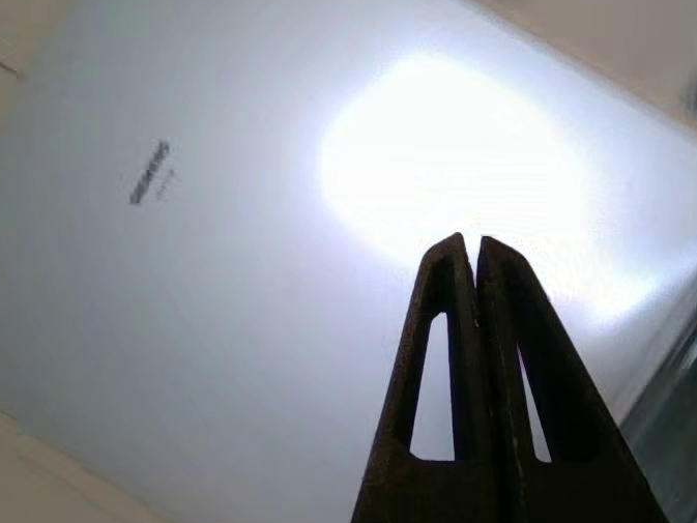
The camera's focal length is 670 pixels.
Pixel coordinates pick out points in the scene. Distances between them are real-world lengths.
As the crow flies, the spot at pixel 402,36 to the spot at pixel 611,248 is 30.4 centimetres.
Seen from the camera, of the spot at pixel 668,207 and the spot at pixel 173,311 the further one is the spot at pixel 173,311.
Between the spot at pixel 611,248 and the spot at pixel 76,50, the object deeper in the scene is the spot at pixel 76,50.
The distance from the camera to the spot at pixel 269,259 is 73.7 centimetres.
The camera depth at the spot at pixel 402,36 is 69.3 centimetres.
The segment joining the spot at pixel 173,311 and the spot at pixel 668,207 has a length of 53.9 centimetres.
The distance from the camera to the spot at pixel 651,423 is 72.4 centimetres.
